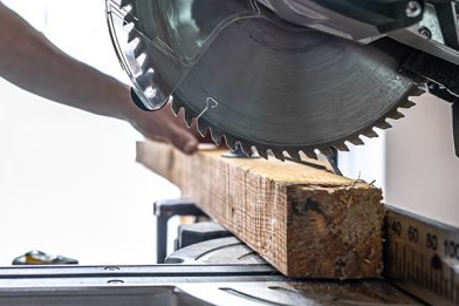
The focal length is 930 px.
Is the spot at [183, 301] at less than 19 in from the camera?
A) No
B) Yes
A) No
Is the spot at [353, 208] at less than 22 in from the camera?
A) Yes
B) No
B) No
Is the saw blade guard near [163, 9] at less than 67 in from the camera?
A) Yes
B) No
A) Yes
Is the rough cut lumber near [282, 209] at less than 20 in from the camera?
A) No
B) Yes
A) No
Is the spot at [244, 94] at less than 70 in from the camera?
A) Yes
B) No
A) Yes
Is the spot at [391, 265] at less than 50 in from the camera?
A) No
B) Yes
B) Yes
